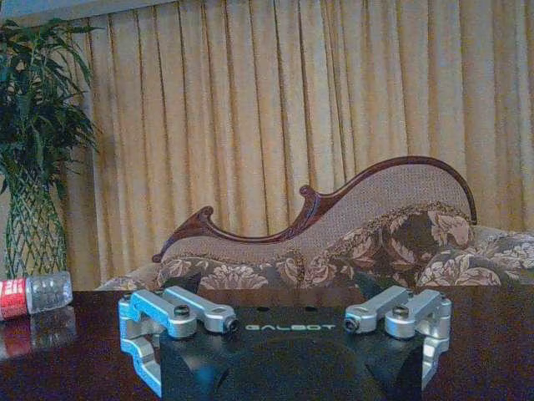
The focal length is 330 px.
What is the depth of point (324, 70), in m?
2.13
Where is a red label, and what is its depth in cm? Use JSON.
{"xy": [12, 288], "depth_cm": 51.0}
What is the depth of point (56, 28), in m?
1.90
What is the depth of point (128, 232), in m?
2.47
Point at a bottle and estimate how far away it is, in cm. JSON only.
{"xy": [36, 294], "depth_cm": 52.1}
